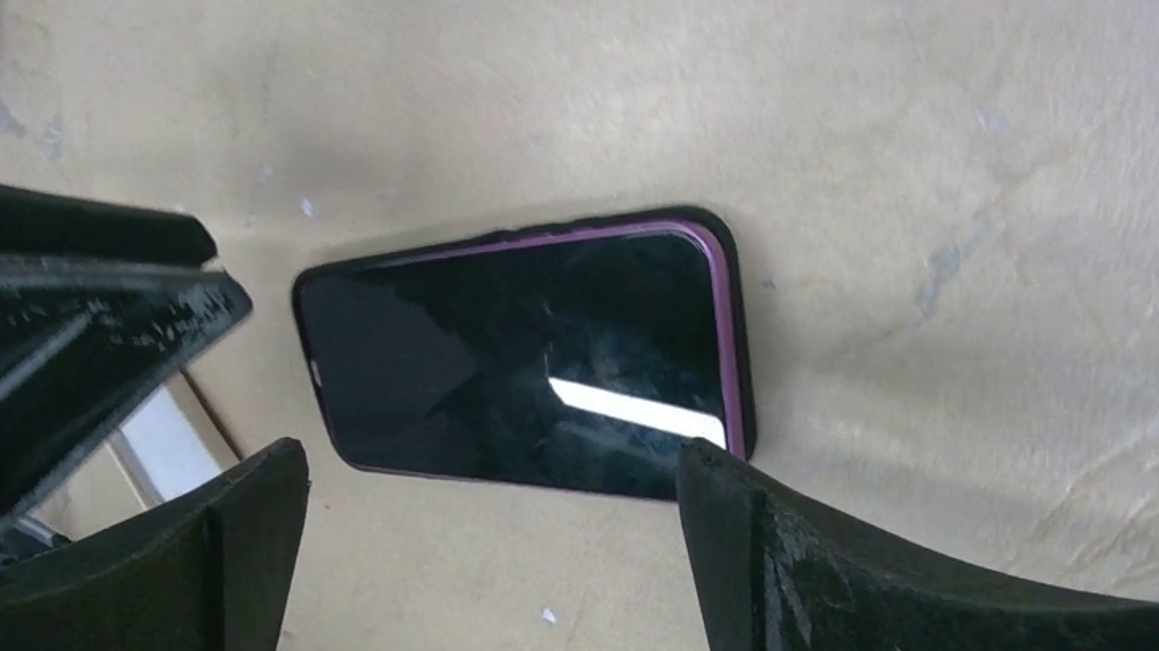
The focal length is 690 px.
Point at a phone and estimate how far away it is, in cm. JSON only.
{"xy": [527, 355], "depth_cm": 19.2}
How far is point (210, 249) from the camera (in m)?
0.210
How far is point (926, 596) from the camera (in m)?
0.066
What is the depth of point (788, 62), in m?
0.148
